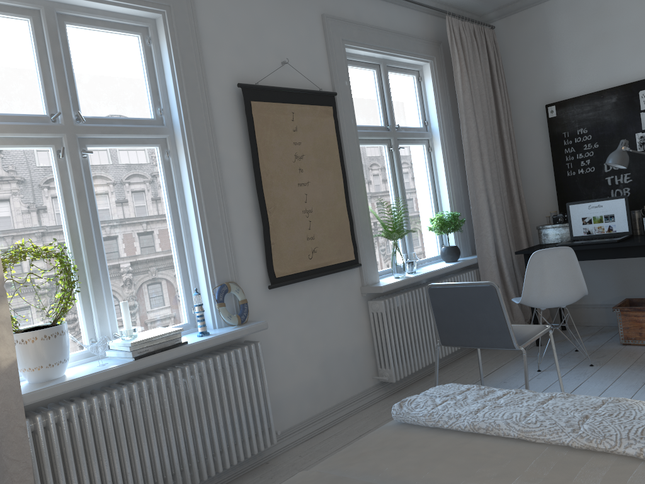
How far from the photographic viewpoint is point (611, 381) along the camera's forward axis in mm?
3360

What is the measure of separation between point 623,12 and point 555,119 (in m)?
0.90

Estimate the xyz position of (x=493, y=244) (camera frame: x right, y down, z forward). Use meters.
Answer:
(1.36, -0.06, 4.46)

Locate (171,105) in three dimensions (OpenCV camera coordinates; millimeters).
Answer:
(-763, -741, 2824)

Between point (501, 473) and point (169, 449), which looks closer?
point (501, 473)

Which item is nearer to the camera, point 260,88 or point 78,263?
point 78,263

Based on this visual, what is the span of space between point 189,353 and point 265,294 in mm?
679

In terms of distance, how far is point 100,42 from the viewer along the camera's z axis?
2659 mm

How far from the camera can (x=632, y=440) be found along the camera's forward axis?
1282mm

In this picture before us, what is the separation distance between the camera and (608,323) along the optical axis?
4.66m

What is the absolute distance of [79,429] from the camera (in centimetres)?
220

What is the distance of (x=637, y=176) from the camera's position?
433 centimetres

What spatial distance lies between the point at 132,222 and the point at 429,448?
71.9 inches

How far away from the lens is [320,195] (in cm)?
342

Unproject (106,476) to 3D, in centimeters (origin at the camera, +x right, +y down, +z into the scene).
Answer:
(-87, 91, 226)

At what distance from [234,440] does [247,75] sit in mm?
1953

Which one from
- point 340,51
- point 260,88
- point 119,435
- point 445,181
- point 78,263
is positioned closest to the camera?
point 119,435

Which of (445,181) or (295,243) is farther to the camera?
(445,181)

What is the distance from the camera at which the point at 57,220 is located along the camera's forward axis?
2.46 m

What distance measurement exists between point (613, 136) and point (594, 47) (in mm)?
734

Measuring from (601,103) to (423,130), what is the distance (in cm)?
141

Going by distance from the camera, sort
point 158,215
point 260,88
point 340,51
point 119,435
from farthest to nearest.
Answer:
point 340,51 > point 260,88 > point 158,215 > point 119,435

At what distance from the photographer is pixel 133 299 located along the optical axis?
106 inches
